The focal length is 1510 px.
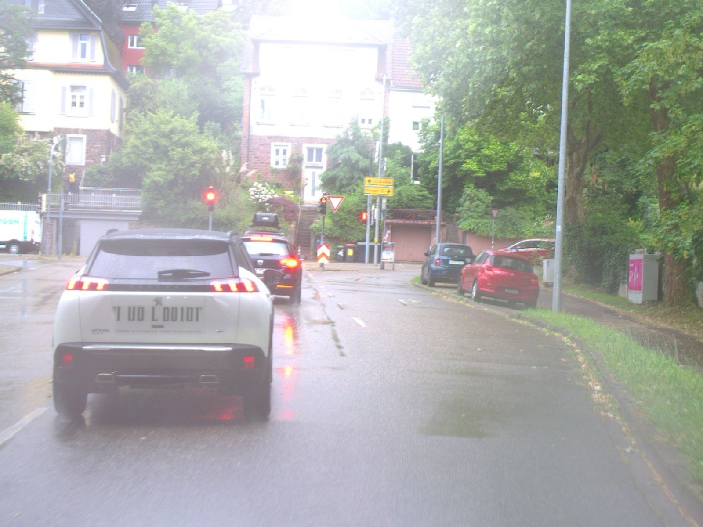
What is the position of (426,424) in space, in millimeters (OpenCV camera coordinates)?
(615, 1307, 12310)

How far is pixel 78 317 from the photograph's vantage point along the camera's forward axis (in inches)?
450

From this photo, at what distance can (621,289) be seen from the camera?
179 feet

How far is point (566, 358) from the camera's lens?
20.5m

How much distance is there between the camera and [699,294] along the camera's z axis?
1606 inches

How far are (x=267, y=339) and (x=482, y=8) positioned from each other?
98.4ft

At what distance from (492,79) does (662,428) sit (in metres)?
26.5

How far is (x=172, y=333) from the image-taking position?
11.4 meters

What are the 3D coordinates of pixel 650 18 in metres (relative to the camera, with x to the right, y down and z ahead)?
(7.05, -5.74, 35.49)

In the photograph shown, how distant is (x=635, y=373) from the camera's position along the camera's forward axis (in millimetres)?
16473

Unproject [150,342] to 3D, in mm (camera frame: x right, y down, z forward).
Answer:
(-1523, 594, 11399)

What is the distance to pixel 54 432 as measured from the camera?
1132 centimetres

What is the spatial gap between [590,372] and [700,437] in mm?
7235

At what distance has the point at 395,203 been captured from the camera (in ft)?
240

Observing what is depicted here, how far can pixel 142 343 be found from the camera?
37.3 ft

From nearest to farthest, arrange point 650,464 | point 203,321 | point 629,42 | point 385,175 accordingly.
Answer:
point 650,464 → point 203,321 → point 629,42 → point 385,175

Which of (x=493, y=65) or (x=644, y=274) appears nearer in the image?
(x=493, y=65)

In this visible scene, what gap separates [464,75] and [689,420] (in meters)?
28.0

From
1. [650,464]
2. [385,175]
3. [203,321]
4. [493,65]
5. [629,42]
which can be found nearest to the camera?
[650,464]

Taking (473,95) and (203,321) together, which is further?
(473,95)

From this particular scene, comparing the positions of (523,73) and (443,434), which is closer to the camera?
(443,434)

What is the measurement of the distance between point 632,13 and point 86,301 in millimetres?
25161

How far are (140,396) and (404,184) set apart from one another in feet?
204
